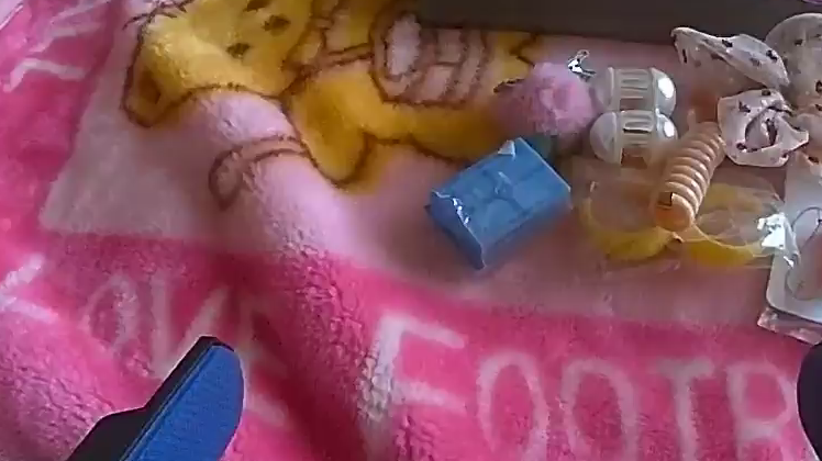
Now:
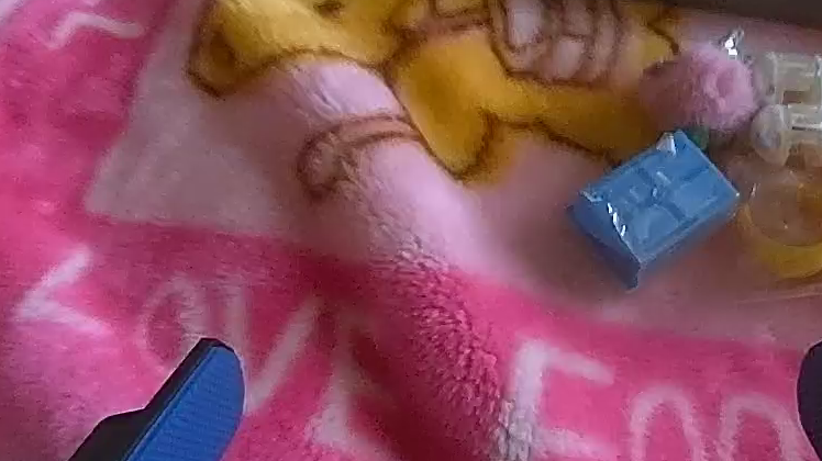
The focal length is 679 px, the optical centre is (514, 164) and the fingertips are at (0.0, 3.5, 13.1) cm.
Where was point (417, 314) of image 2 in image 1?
[298, 292]
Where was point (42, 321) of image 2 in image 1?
[4, 311]
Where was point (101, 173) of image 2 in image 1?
[52, 195]
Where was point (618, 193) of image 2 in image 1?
[463, 191]
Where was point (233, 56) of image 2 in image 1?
[159, 92]
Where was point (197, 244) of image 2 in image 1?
[130, 248]
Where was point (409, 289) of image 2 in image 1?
[292, 272]
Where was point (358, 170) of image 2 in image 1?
[255, 181]
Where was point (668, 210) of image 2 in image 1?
[507, 203]
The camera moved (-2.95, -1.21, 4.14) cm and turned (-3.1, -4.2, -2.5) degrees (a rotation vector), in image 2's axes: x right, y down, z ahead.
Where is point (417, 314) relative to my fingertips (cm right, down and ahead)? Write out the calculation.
Same point in image 1: (298, 292)
Lens distortion: small
Corrected for the turn = (298, 292) rotated by (3.1, 4.2, 2.5) degrees = (349, 244)
Shift in y = 244 − 314 = -70 px
Pixels from centre = 244 − 164 = 80 px
Depth = (focal length × move down − pixels from centre × move ahead) ÷ shift = (679 × (-1.21) − 80 × 4.14) ÷ (-70) = (-821.59 − 331.2) ÷ (-70) = -1152.79 ÷ (-70) = 16.5 cm
Right of the camera = (x − centre x) × depth ÷ focal length = (417 − 514) × 16.5 ÷ 679 = -2.4 cm
Down from the camera = (y − centre y) × depth ÷ focal length = (314 − 164) × 16.5 ÷ 679 = 3.6 cm
Offset = (right, down, depth) − fingertips = (-2.4, 3.6, 16.5) − (0.0, 3.5, 13.1) = (-2.4, 0.1, 3.4) cm
Would closing now pinch that exact spot? no
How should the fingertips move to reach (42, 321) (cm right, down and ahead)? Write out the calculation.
Same point in image 1: (4, 311)
Lens distortion: significant, but it mostly cancels in the depth
Corrected for the turn = (4, 311) rotated by (3.1, 4.2, 2.5) degrees = (77, 247)
Shift in y = 247 − 321 = -74 px
Pixels from centre = 247 − 164 = 83 px
Depth = (focal length × move down − pixels from centre × move ahead) ÷ shift = (679 × (-1.21) − 83 × 4.14) ÷ (-74) = (-821.59 − 343.62) ÷ (-74) = -1165.21 ÷ (-74) = 15.7 cm
Right of the camera ≈ -13.6 cm
Down from the camera ≈ 4.6 cm
Offset = (right, down, depth) − fingertips = (-13.6, 4.6, 15.7) − (0.0, 3.5, 13.1) = (-13.6, 1.1, 2.6) cm
Would closing now pinch that exact spot? no
